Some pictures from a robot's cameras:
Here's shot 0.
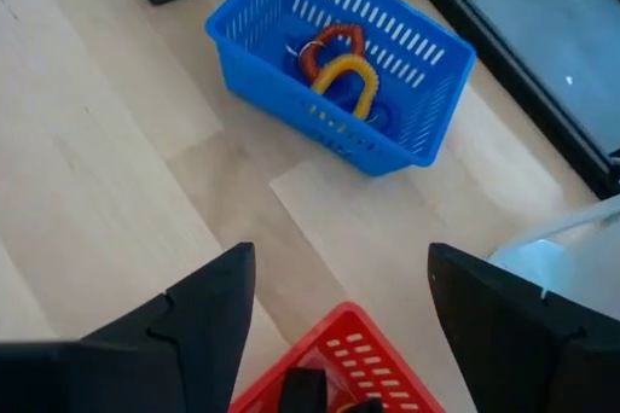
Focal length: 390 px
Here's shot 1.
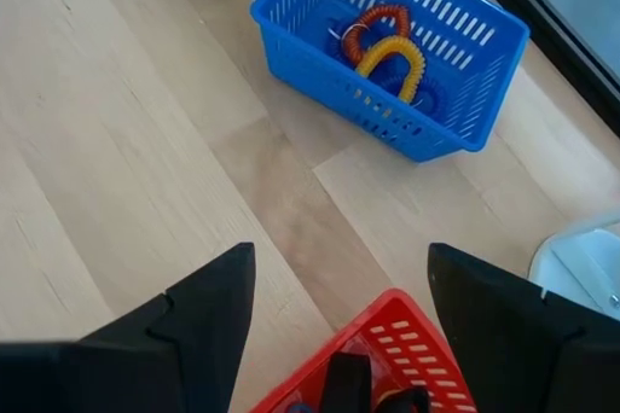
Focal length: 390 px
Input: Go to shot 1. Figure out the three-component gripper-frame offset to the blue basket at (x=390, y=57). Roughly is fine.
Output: 44 mm to the right; 49 mm up; 189 mm forward
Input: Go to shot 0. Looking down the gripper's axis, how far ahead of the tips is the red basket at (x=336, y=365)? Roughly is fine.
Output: 80 mm
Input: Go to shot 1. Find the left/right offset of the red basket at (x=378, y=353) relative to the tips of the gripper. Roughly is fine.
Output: 29 mm to the right
